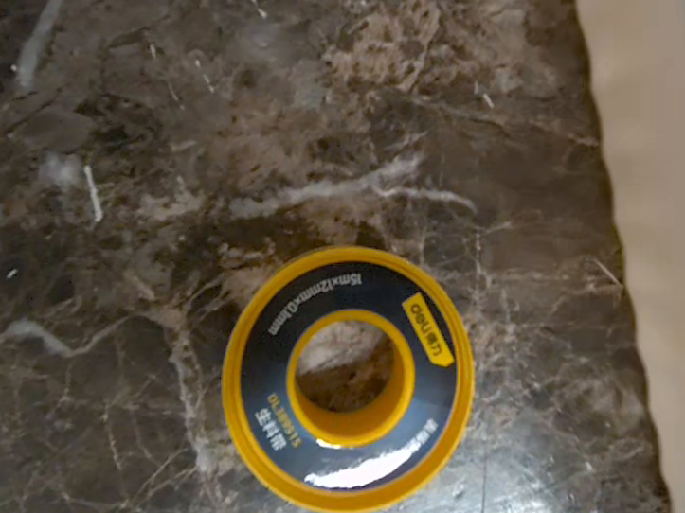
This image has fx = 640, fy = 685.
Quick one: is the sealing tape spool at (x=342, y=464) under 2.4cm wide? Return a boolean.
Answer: False
